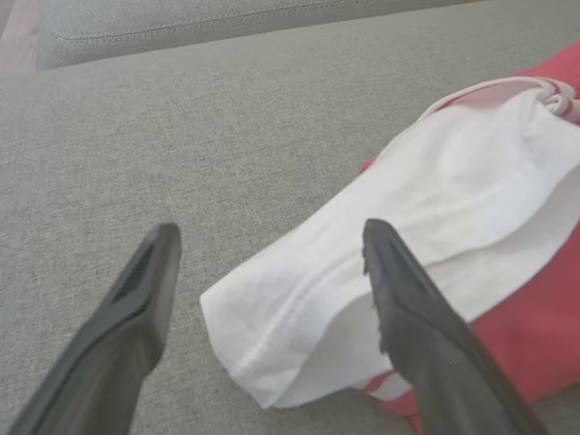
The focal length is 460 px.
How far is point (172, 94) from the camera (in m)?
0.306
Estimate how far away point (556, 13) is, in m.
0.385
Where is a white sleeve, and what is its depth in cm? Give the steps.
Position in the image: (448, 212)
Opposite edges: (241, 388), (568, 121)
Span in the image = √((568 - 241)² + (388 - 121)²) = 422 px
Real span ≈ 12.5 cm
Depth = focal length × real span / span in the image = 460 × 12.5 / 422 = 13.6 cm
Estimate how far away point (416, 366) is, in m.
0.079
